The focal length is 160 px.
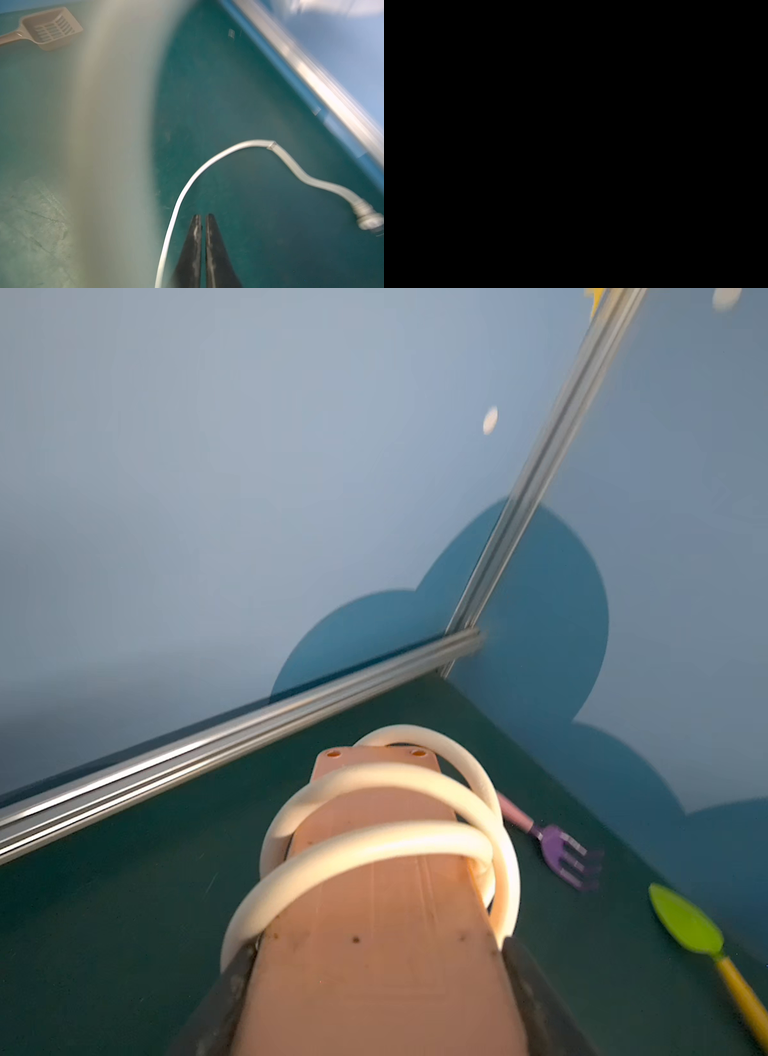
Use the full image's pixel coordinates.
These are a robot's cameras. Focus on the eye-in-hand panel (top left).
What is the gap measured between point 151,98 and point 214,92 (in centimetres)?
15.7

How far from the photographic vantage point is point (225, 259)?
66mm

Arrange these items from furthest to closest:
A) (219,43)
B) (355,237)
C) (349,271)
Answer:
(219,43) > (355,237) > (349,271)

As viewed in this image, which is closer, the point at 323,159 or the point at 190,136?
the point at 190,136

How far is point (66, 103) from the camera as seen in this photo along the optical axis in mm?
346

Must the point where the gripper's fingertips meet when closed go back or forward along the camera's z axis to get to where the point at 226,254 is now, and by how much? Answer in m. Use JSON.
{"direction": "back", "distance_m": 0.030}

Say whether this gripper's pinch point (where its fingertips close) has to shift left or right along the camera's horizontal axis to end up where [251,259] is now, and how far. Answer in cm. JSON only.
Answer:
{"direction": "right", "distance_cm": 10.3}

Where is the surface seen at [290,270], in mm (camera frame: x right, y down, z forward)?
(180, 215, 297)

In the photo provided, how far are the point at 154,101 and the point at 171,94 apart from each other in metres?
0.048

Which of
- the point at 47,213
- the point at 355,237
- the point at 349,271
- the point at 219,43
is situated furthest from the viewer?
the point at 219,43

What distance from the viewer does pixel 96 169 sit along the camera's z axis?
1.022 ft

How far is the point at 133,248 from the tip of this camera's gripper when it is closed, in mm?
235

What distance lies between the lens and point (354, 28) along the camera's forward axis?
0.320 meters

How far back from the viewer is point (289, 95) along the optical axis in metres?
0.450

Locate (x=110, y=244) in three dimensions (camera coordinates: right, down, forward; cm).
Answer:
(-13.2, 15.1, 27.6)

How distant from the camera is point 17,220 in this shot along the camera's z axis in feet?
0.889

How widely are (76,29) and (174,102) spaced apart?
0.303 meters

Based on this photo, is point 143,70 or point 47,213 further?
point 143,70

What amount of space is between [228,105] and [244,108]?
42 mm

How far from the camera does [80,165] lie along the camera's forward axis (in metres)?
0.310

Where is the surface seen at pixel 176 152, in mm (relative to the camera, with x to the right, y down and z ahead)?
(-30, 16, 344)

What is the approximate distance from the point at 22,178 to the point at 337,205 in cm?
62.3

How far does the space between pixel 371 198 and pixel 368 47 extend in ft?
1.061

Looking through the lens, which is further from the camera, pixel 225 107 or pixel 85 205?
pixel 225 107

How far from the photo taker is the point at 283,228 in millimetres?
320

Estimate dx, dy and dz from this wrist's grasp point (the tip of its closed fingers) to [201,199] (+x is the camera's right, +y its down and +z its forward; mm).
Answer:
(14, 53, 221)

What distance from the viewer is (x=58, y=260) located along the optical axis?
0.260 m
